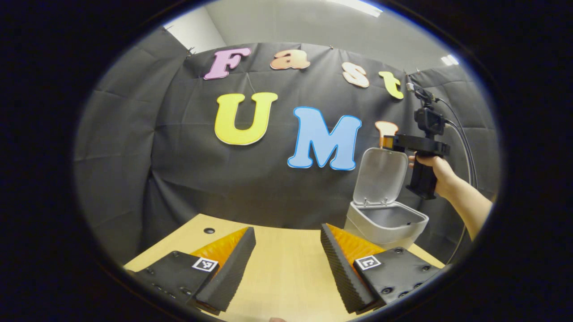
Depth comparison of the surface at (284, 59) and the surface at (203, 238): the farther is the surface at (284, 59).
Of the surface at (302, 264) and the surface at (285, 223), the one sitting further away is the surface at (285, 223).
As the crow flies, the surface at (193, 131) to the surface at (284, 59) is 69 cm.
